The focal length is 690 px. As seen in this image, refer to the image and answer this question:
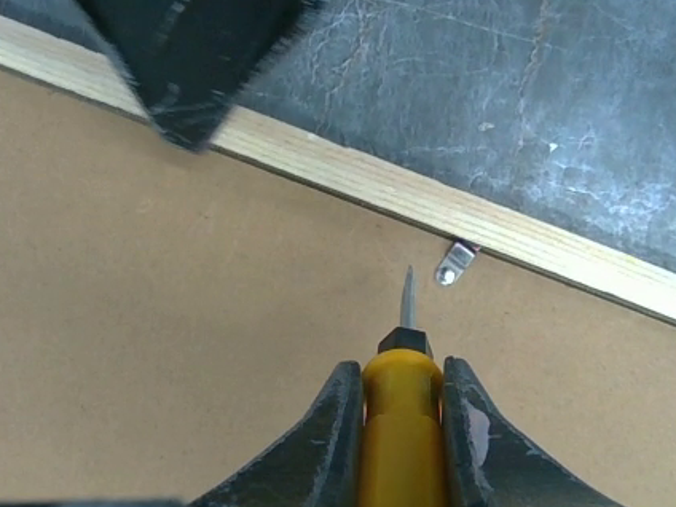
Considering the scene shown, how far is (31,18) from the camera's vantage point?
0.839 feet

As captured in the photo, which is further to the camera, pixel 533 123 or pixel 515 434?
pixel 533 123

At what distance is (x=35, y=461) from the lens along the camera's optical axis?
0.247 metres

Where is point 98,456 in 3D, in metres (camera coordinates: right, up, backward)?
(-0.082, -0.071, -0.244)

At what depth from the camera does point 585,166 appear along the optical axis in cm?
23.7

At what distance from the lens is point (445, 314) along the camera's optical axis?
23.3 centimetres

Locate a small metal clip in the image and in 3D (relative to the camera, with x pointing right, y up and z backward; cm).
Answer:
[456, 262], at (4.1, -0.3, -23.2)

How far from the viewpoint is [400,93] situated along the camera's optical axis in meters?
0.244

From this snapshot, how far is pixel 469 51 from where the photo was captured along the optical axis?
0.792 feet

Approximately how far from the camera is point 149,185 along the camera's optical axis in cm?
24.2

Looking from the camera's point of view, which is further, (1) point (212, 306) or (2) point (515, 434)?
(1) point (212, 306)

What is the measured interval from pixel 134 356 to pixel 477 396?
0.157 metres

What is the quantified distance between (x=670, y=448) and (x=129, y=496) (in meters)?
0.189

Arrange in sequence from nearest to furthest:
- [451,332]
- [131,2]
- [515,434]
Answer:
[515,434], [131,2], [451,332]

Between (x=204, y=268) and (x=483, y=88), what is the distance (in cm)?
11.5

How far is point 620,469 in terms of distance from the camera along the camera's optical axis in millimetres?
227

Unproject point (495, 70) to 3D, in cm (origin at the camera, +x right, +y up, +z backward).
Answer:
(5.5, 6.4, -24.0)

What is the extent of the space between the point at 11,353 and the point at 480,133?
17.8cm
